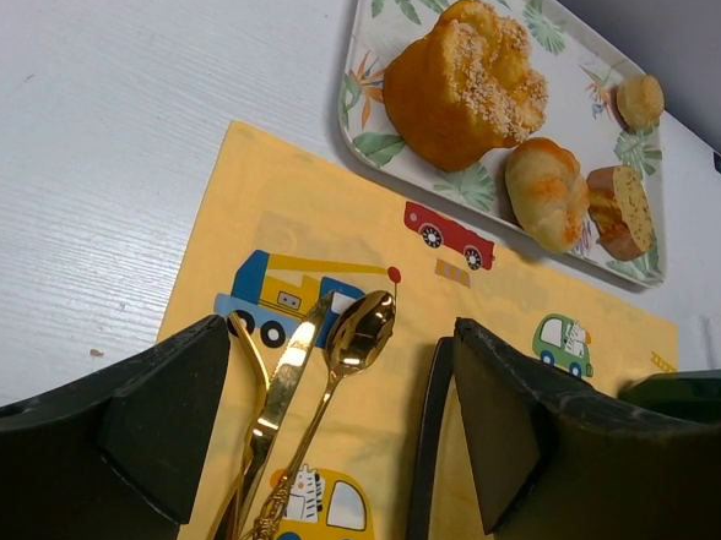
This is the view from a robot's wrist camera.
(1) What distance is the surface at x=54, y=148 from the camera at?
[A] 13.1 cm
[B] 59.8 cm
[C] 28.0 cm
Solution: C
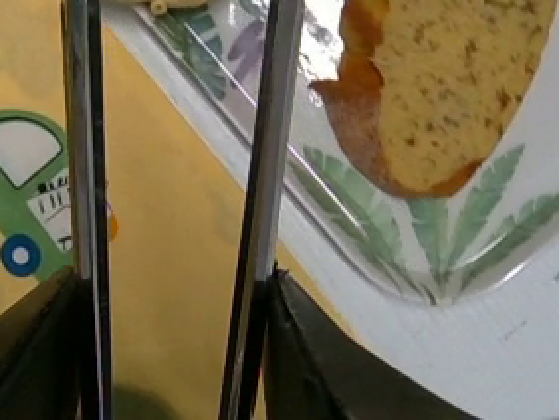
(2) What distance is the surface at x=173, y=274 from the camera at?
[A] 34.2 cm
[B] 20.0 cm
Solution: A
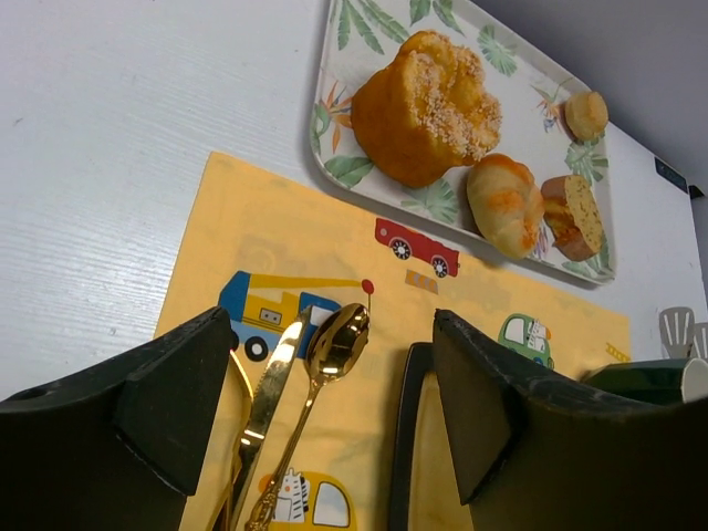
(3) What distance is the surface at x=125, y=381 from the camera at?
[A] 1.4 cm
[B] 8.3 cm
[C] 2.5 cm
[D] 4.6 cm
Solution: B
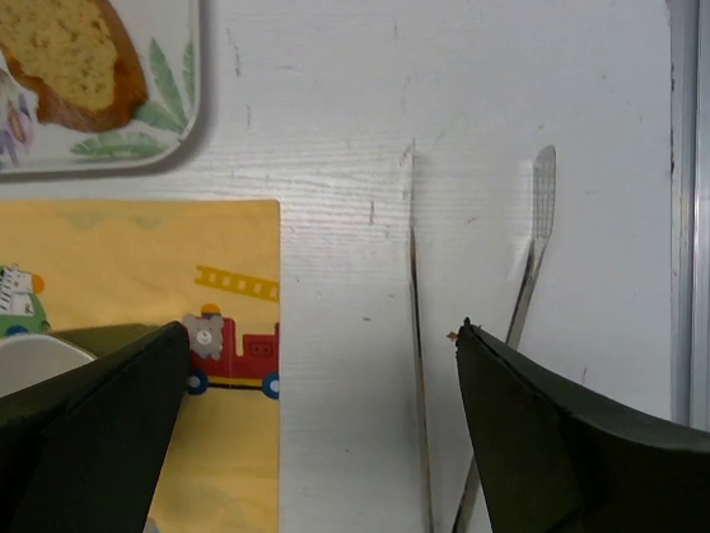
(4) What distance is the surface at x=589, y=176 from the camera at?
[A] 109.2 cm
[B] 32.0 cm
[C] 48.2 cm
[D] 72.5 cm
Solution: B
